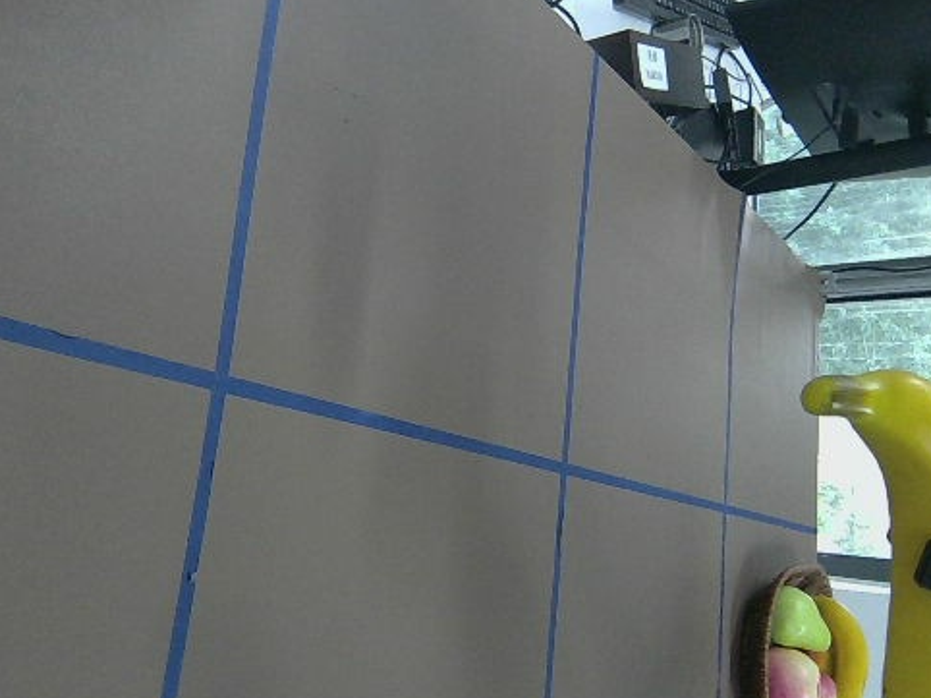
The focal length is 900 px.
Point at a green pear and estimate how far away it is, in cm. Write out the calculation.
Pixel: (800, 625)
Opposite edges: (800, 647), (804, 591)
Apparent span = √((804 - 800)² + (647 - 591)²) = 56 px
Real span ≈ 6.8 cm
Depth = focal length × real span / apparent span = 900 × 6.8 / 56 = 109.3 cm
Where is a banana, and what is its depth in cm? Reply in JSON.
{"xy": [852, 654], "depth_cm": 114.7}
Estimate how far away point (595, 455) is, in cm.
82.3
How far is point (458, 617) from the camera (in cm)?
64.9
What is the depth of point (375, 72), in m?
0.605
